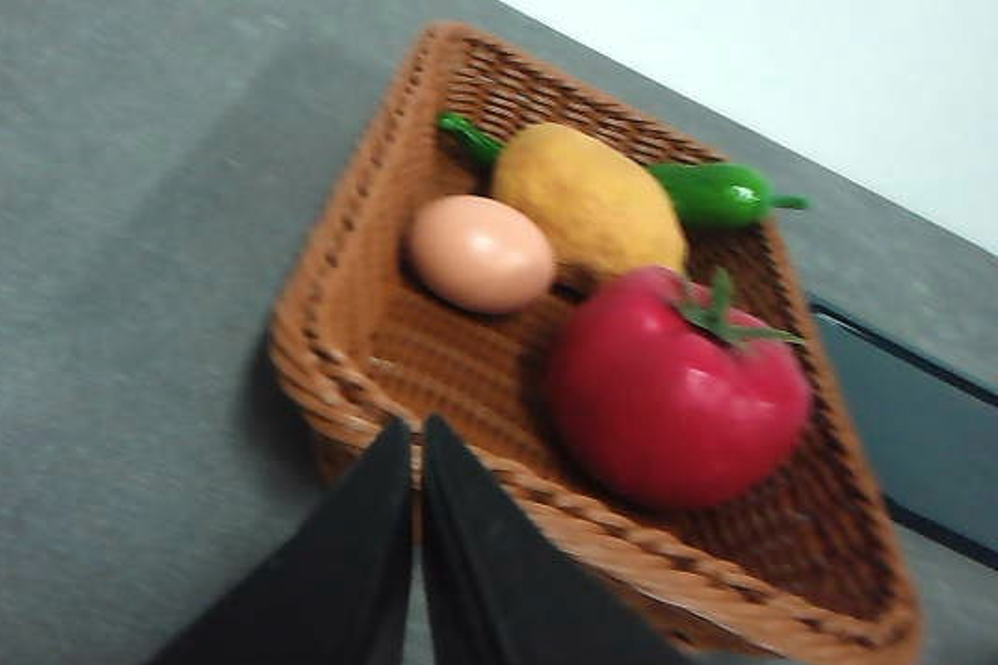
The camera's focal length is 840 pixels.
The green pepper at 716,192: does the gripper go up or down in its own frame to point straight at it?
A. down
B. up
A
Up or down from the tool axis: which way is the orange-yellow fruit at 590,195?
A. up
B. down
B
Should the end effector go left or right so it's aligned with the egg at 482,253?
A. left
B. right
B
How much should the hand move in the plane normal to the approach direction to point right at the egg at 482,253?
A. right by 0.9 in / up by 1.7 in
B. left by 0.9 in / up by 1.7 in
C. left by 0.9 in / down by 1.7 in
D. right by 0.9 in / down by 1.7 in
D
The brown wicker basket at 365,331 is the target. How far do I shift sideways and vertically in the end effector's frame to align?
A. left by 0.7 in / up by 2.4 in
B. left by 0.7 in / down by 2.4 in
B
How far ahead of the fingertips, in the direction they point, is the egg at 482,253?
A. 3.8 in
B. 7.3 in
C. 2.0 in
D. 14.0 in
B
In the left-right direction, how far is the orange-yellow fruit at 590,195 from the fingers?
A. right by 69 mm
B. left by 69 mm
A
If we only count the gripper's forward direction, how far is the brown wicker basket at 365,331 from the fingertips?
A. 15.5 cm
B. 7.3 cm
A
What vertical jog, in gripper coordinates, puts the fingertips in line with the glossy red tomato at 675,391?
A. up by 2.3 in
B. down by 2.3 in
B
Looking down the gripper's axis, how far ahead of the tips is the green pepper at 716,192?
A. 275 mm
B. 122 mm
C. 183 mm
A
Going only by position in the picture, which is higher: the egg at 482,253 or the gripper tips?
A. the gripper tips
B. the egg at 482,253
B
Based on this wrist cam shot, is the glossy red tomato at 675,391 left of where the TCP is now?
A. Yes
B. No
B
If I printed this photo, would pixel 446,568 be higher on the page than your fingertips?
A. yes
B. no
B
